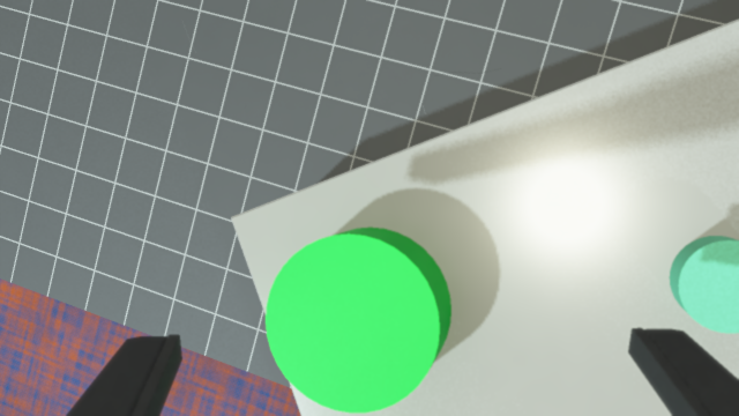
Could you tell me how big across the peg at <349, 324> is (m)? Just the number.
0.040
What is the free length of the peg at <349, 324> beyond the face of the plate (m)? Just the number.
0.020
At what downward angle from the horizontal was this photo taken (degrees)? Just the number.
76
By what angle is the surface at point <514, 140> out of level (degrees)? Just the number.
0
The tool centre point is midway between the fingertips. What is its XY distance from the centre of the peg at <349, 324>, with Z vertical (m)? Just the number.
0.019
